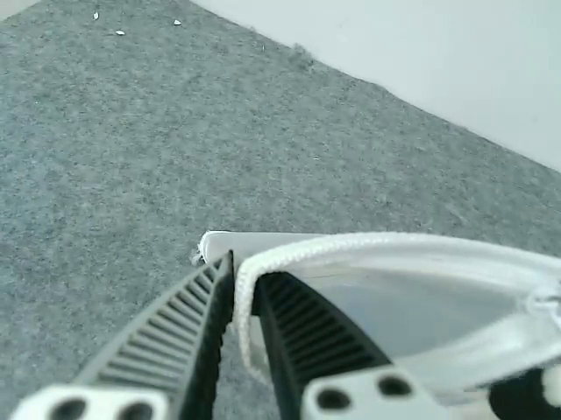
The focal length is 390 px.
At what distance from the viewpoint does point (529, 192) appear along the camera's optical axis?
0.365m

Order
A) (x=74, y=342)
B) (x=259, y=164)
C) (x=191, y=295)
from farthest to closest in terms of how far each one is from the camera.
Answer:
1. (x=259, y=164)
2. (x=74, y=342)
3. (x=191, y=295)

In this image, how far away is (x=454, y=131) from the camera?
39.7 centimetres

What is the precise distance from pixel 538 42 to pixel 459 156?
0.111 m

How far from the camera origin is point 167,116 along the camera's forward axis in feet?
1.164

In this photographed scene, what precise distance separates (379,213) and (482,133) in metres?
0.161

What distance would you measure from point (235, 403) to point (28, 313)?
14.4cm

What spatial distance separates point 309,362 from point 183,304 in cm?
3.9

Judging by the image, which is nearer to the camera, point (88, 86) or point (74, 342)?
point (74, 342)

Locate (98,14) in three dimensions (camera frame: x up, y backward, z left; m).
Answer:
(0.208, -0.416, 0.189)

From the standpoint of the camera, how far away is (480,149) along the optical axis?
0.388m

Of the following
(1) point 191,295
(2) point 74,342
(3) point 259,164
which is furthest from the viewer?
(3) point 259,164

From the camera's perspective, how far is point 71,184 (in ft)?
1.006

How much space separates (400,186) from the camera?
34.7cm

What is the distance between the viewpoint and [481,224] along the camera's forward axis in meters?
0.338

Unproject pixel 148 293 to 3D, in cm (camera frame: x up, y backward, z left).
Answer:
(-5.5, -27.0, 8.9)

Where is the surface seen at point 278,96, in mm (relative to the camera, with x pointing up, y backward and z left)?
(113, -386, 1)

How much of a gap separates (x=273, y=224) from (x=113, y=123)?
166 millimetres

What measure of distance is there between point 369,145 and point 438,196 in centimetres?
7.7

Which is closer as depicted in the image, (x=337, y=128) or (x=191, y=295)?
(x=191, y=295)

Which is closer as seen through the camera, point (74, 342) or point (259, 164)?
point (74, 342)

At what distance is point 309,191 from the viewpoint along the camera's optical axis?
0.332 m

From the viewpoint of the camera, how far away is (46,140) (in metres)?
0.324
